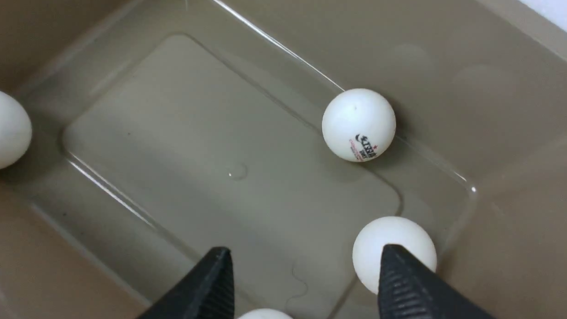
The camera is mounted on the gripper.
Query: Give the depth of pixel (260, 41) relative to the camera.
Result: Close to 27 centimetres.
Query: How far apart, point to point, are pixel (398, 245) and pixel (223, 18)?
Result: It's about 21 centimetres.
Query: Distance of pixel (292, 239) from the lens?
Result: It's roughly 22 centimetres from the lens.
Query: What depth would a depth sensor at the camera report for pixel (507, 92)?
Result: 20 centimetres.
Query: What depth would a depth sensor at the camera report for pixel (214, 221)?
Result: It's about 22 centimetres away.
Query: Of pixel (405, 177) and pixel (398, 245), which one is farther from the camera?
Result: pixel (405, 177)
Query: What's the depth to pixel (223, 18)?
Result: About 27 centimetres.
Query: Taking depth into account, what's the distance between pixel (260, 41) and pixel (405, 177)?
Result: Just about 12 centimetres.
